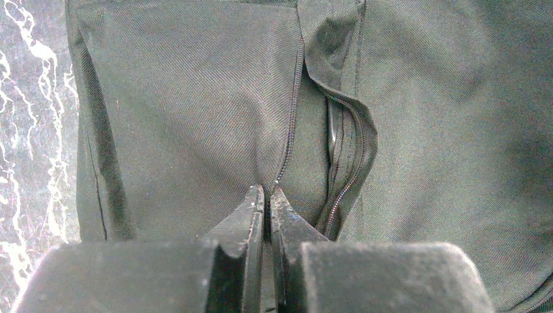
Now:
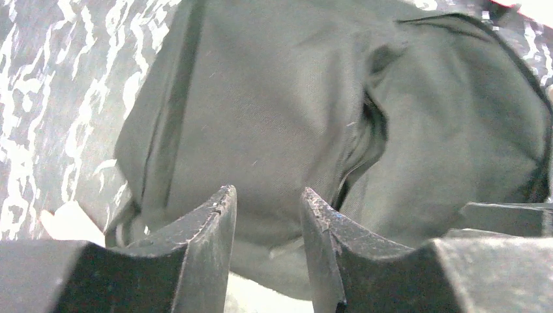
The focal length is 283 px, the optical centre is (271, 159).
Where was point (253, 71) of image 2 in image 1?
[166, 117]
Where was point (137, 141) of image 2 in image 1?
[91, 224]
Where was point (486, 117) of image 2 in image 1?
[514, 52]
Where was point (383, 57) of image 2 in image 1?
[333, 33]
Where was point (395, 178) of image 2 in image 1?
[401, 178]
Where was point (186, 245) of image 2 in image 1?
on the gripper
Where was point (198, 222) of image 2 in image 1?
on the gripper
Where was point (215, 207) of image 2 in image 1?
on the gripper
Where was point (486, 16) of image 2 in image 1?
out of view
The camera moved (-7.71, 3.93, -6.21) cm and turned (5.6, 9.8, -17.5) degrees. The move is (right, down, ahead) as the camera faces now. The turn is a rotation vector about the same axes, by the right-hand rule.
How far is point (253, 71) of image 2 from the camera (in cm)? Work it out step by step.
Match in image 1: (166, 117)
Lens distortion: small
With the camera's turn undone = (166, 117) rotated by (-5.6, -9.8, 17.5) degrees = (125, 103)
Parallax in x = 125 - 253 = -128 px
Pixels from centre = 125 - 271 = -146 px
Depth = (focal length × move right - pixels from centre × move ahead) / parallax = (283 × (-7.71) - (-146) × (-6.21)) / (-128) = (-2181.93 - 906.66) / (-128) = -3088.59 / (-128) = 24.1 cm
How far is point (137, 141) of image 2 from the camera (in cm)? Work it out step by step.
Match in image 1: (91, 224)
Lens distortion: small
With the camera's turn undone = (91, 224) rotated by (-5.6, -9.8, 17.5) degrees = (-9, 190)
Parallax in x = -9 - 137 = -146 px
Pixels from centre = -9 - 271 = -280 px
Depth = (focal length × move right - pixels from centre × move ahead) / parallax = (283 × (-7.71) - (-280) × (-6.21)) / (-146) = (-2181.93 - 1738.8) / (-146) = -3920.73 / (-146) = 26.9 cm
